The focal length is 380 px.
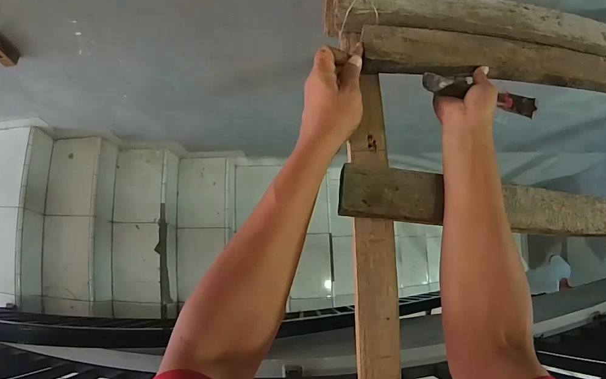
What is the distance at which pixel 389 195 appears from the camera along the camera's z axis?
0.415 metres

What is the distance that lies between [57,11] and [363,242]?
96.5 centimetres

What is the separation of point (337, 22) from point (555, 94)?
1.396m

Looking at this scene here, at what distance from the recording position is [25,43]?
83.9cm

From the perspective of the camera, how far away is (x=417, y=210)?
41.2 centimetres

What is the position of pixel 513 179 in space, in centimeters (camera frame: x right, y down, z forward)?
(166.7, -6.7, 266.0)

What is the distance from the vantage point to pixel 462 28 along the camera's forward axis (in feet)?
1.559

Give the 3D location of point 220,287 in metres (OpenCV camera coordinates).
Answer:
(-0.074, 0.087, 0.323)

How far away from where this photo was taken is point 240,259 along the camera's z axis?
33.6cm

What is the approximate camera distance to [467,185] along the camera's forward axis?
37.7cm

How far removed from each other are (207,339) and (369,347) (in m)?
0.200

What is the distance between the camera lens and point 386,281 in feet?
1.396

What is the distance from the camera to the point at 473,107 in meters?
0.406

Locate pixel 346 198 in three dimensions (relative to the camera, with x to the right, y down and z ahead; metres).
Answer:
(0.049, 0.010, 0.422)

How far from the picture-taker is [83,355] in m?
0.909

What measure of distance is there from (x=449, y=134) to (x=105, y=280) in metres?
1.725

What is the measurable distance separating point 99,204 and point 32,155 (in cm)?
41.8
